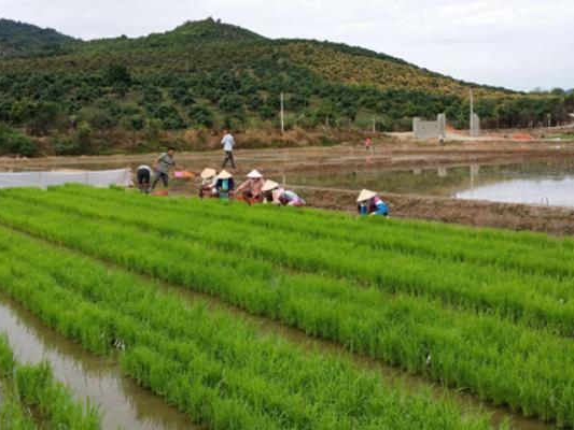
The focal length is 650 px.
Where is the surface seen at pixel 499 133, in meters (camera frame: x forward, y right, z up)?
(46.78, 15.28, 5.86)

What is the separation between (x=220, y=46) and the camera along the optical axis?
67.1 m

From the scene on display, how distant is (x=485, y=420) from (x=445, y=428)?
18 cm

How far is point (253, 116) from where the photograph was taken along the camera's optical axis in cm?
4437

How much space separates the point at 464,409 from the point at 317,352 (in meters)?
1.00

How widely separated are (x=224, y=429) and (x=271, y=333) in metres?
1.36

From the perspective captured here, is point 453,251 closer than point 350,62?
Yes

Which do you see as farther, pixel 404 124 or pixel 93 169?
pixel 404 124

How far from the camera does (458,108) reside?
58.3 meters

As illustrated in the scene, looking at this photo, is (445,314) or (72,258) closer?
(445,314)

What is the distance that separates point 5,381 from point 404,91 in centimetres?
6164

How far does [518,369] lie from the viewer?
136 inches

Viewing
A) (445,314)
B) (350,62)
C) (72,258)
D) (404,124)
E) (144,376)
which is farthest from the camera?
(350,62)

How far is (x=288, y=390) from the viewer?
330cm

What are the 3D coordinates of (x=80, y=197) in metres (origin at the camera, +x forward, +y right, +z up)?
(12.83, -4.10, 0.35)

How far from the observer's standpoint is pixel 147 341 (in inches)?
163

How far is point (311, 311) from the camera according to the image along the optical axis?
4673 mm

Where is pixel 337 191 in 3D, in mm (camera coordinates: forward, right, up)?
(13309, 1038, 475)

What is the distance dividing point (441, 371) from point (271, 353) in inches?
38.3

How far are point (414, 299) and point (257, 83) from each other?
5143 cm

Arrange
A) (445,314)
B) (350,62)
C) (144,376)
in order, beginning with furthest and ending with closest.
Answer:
(350,62)
(445,314)
(144,376)

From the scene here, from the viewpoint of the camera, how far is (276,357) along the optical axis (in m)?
3.76

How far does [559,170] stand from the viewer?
18.2 m
